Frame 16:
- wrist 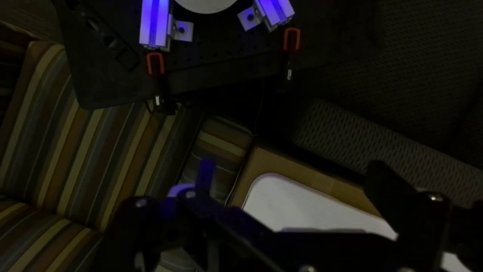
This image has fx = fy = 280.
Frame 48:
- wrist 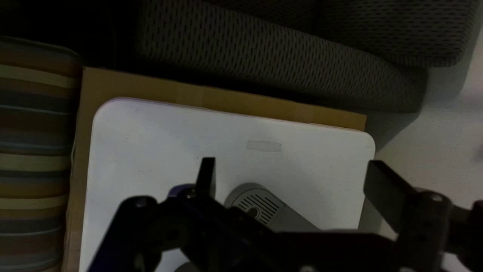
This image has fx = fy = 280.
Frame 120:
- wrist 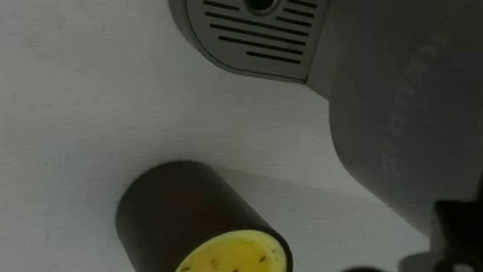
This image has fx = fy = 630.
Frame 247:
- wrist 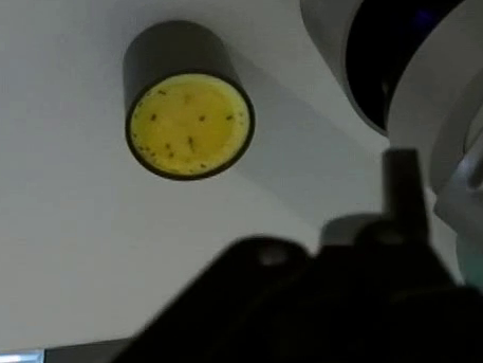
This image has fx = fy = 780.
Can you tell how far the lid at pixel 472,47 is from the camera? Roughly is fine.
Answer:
about 29 cm
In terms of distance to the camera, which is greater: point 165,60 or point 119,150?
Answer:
point 119,150
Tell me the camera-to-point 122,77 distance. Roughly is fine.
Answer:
about 65 cm
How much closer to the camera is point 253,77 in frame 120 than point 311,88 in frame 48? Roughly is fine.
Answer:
15 cm
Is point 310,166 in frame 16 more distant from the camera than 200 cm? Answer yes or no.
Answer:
no
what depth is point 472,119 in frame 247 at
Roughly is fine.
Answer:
about 29 cm
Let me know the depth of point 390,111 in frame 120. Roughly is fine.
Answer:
about 24 cm
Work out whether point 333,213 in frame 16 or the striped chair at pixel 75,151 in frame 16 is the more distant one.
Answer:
the striped chair at pixel 75,151 in frame 16
